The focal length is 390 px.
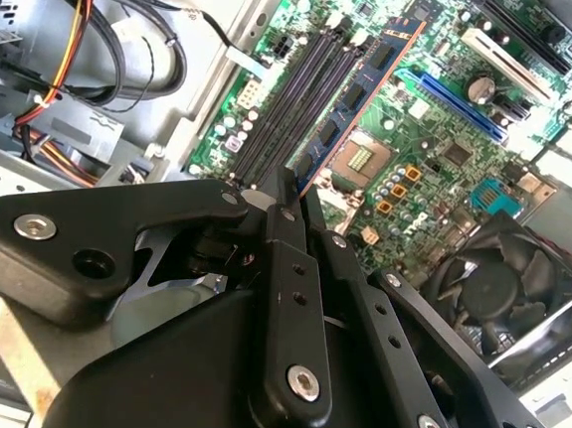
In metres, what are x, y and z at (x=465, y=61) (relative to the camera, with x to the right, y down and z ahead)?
(0.133, -0.114, 0.290)

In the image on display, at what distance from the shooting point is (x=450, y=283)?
0.310 m

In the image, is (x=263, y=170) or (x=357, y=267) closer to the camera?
(x=357, y=267)

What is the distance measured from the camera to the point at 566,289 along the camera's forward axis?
0.229 metres

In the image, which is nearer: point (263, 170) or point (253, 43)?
point (253, 43)

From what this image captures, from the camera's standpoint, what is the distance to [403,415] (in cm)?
6.5

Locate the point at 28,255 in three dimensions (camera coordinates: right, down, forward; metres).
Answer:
(-0.041, 0.007, 0.062)

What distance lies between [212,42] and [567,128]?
29.1 centimetres

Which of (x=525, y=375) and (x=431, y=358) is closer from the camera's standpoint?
(x=431, y=358)

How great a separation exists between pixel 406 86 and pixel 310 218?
0.207 metres

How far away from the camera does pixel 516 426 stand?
79 millimetres

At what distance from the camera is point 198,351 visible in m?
0.068

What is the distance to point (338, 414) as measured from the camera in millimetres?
68

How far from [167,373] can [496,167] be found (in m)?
0.344

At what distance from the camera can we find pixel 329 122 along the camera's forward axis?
5.95 inches

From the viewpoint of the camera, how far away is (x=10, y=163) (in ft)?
0.549

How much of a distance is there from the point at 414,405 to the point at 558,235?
277 mm

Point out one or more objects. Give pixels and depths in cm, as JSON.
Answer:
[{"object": "ram", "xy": [362, 96], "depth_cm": 13.8}, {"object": "fan", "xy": [495, 283], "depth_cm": 27.4}]
